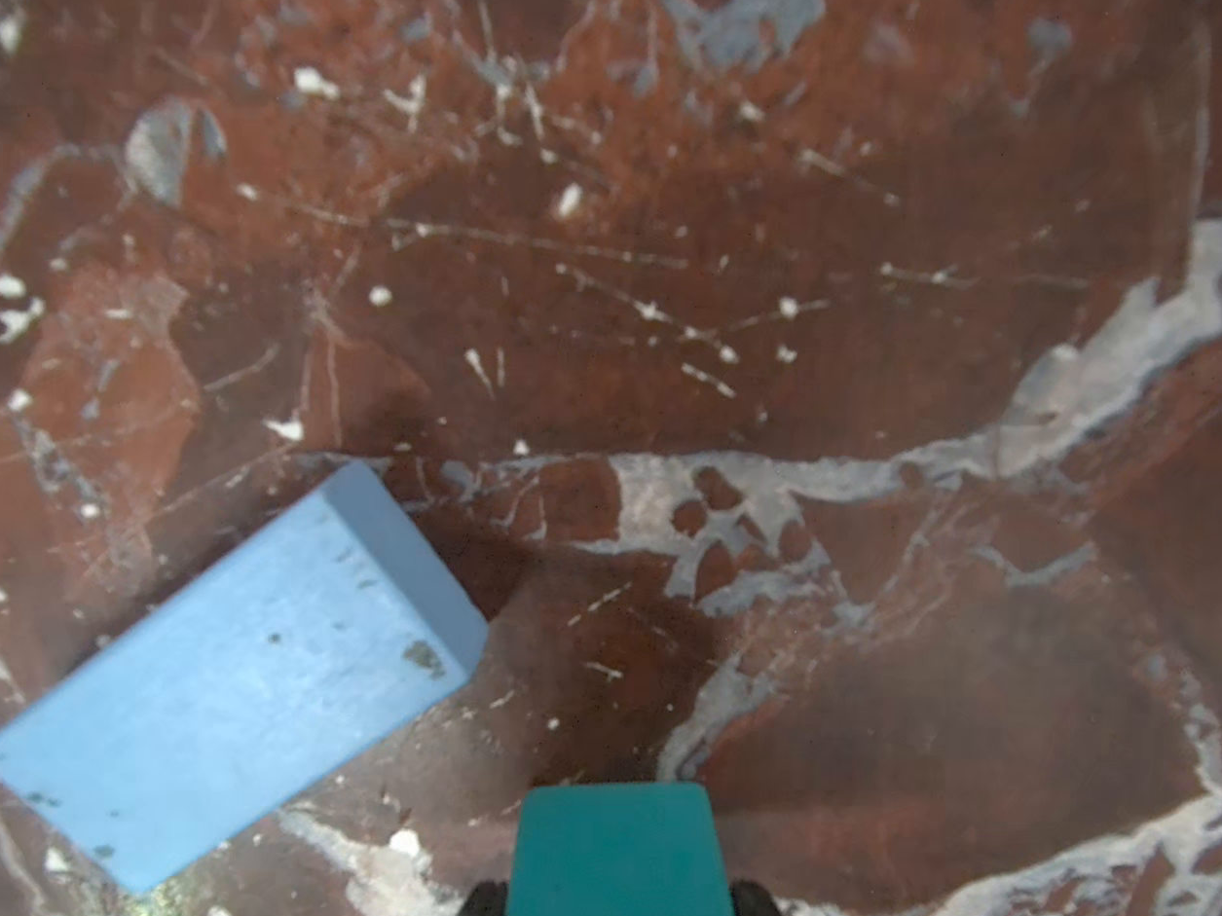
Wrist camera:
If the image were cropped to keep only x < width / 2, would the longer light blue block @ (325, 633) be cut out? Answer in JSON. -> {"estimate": "no"}
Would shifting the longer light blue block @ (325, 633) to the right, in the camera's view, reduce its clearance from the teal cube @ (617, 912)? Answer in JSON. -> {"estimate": "yes"}
